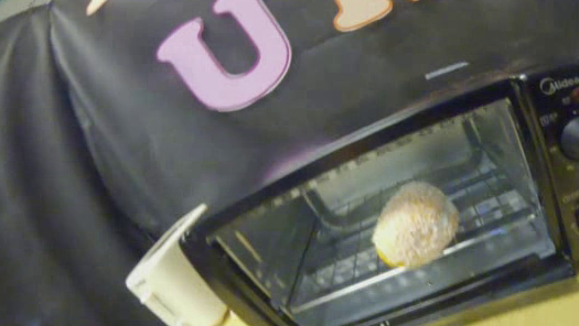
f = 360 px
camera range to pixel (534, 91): 0.178 meters
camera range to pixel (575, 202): 0.189 meters
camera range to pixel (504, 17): 0.561 meters
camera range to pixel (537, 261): 0.216 meters
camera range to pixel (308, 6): 0.664 meters
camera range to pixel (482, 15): 0.574 meters
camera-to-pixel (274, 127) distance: 0.788 meters
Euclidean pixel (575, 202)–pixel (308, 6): 0.637 meters
